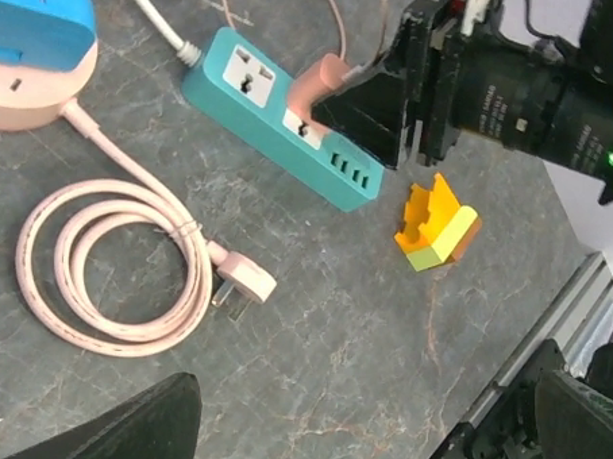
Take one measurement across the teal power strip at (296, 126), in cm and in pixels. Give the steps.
True size ≈ 15.7 cm
Edges: (201, 58), (380, 187)
Size in pixels = √((380 − 201)² + (187 − 58)²) = 221 px
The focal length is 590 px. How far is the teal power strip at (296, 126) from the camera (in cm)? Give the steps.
Distance = focal length × true size ÷ size in pixels = 590 × 15.7 ÷ 221 = 41.9 cm
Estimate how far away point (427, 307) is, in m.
0.52
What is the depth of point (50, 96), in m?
0.30
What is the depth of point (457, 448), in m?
0.51
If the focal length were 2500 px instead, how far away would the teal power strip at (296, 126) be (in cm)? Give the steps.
Distance = focal length × true size ÷ size in pixels = 2500 × 15.7 ÷ 221 = 177.6 cm
